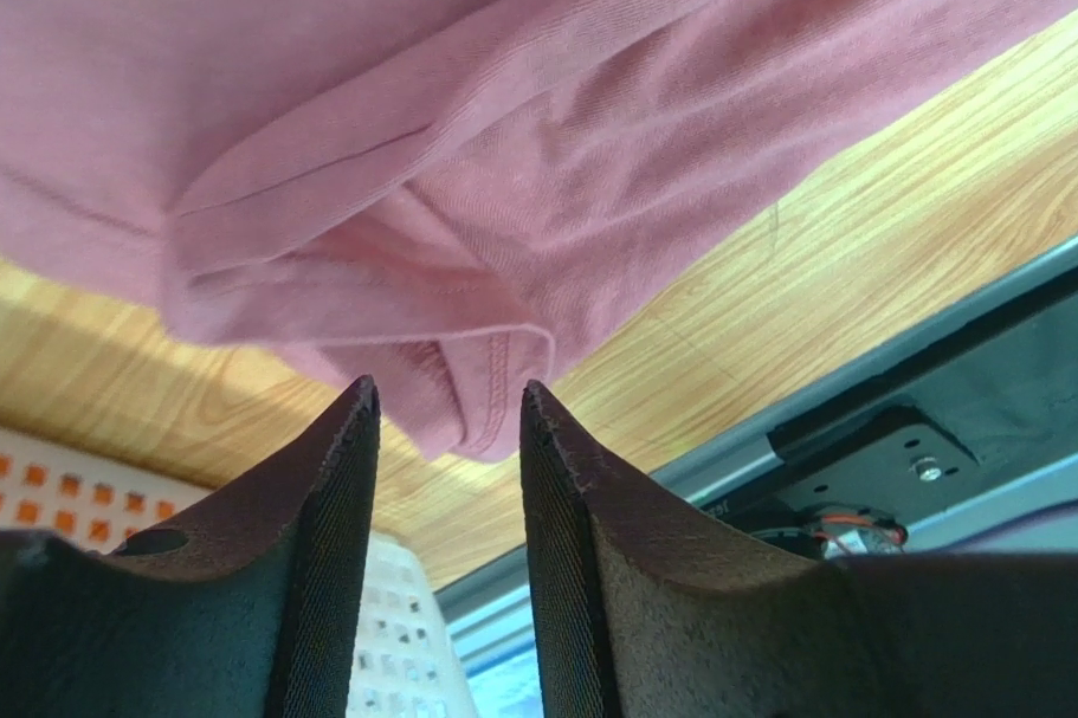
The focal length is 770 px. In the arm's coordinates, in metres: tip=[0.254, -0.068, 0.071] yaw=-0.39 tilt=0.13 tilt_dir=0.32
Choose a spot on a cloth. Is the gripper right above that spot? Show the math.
Cloth: at (370, 110)
Spot straight below the gripper: (426, 202)
Gap right in the image ≈ -0.012 m
Gap up in the image ≈ 0.030 m
Image right, in the arm's axes = (cos(yaw), sin(yaw)) = (cos(-0.39), sin(-0.39)) = (0.925, -0.380)
Image up, in the arm's axes = (-sin(yaw), cos(yaw)) = (0.380, 0.925)
Move = gap right * image right + gap up * image up = -0.012 * (0.925, -0.380) + 0.030 * (0.380, 0.925) = (0.000, 0.032) m
New position = tip + move = (0.254, -0.068) + (0.000, 0.032) = (0.254, -0.036) m
Length of the move = sqrt(0.000^2 + 0.032^2) = 0.032 m
Lined up (within 0.02 m)? 0.032 >= 0.02, so no
